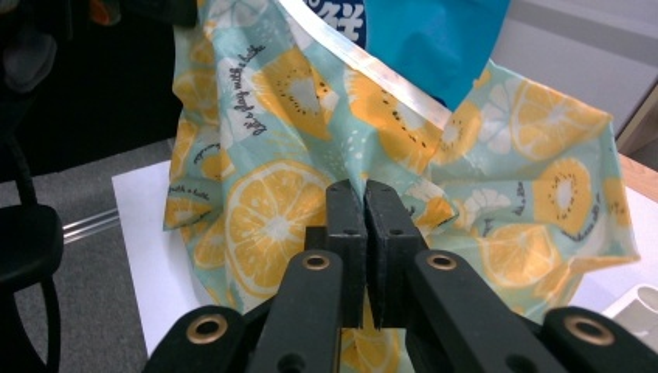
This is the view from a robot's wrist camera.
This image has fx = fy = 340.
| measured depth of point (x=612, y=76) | 116.7cm |
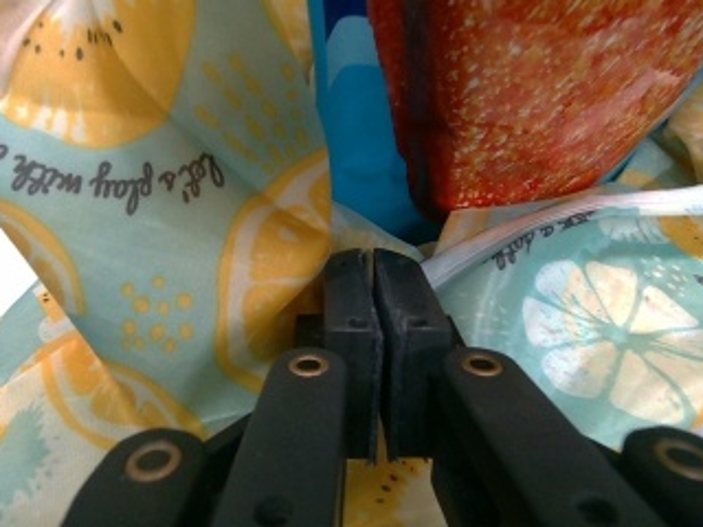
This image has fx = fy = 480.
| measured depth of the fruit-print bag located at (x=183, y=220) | 7.4cm |
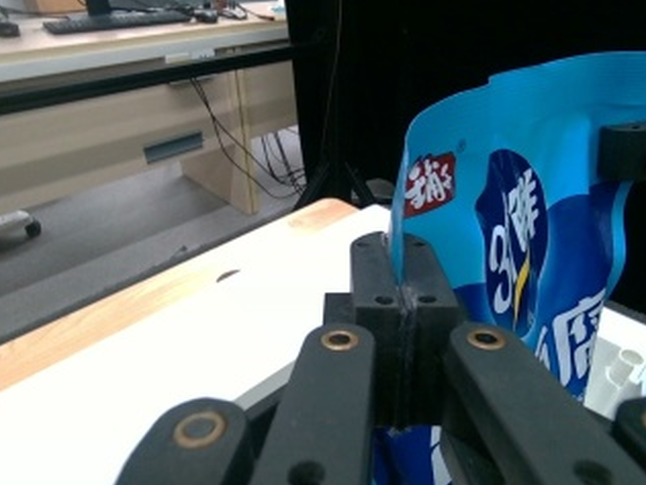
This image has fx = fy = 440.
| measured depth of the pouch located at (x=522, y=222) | 15.8cm |
